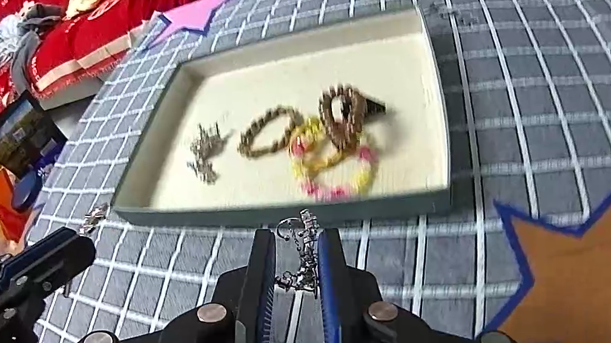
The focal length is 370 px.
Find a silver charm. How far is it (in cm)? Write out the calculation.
Location: (207, 146)
Edge pixels: (199, 179), (211, 131)
Apparent size = √((211 - 199)² + (179 - 131)²) = 49 px
Real size ≈ 4.9 cm
Distance from the camera = focal length × real size / apparent size = 370 × 4.9 / 49 = 37.0 cm
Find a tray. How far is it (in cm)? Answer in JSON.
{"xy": [386, 55], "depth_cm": 35.4}
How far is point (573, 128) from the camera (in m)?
0.228
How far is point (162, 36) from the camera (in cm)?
61.5
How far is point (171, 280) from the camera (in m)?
0.284
